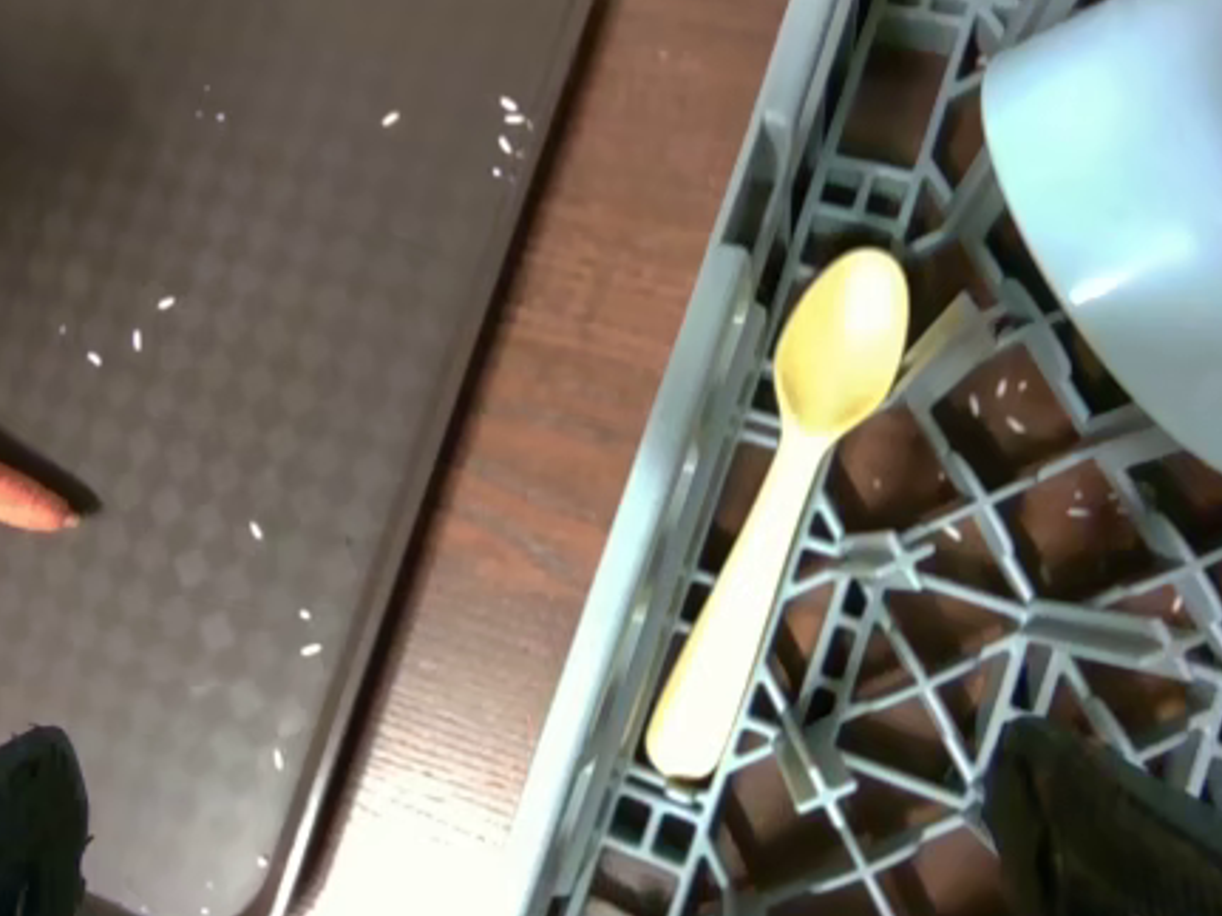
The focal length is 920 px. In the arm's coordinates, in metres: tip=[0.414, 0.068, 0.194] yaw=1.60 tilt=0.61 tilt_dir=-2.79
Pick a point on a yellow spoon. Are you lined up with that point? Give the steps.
Yellow spoon: pixel (846, 330)
Spot straight below the gripper: (651, 681)
Error right in the image: about 0.056 m
Error up in the image: about 0.096 m
Image right, in the arm's axes = (cos(yaw), sin(yaw)) = (cos(1.60), sin(1.60)) = (-0.029, 1.000)
Image up, in the arm's axes = (-sin(yaw), cos(yaw)) = (-1.000, -0.029)
Move = error right * image right + error up * image up = 0.056 * (-0.029, 1.000) + 0.096 * (-1.000, -0.029) = (-0.098, 0.053) m
New position = tip + move = (0.414, 0.068) + (-0.098, 0.053) = (0.316, 0.121) m
Length of the move = sqrt((-0.098)^2 + 0.053^2) = 0.111 m
Lined up (within 0.02 m)? 0.111 >= 0.02, so no
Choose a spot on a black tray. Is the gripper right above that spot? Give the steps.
Black tray: pixel (114, 143)
Spot straight below the gripper: (651, 681)
Error right in the image: about -0.205 m
Error up in the image: about 0.197 m
Image right, in the arm's axes = (cos(yaw), sin(yaw)) = (cos(1.60), sin(1.60)) = (-0.029, 1.000)
Image up, in the arm's axes = (-sin(yaw), cos(yaw)) = (-1.000, -0.029)
Move = error right * image right + error up * image up = -0.205 * (-0.029, 1.000) + 0.197 * (-1.000, -0.029) = (-0.191, -0.211) m
New position = tip + move = (0.414, 0.068) + (-0.191, -0.211) = (0.223, -0.143) m
Length of the move = sqrt((-0.191)^2 + (-0.211)^2) = 0.285 m
Lined up (within 0.02 m)? 0.285 >= 0.02, so no
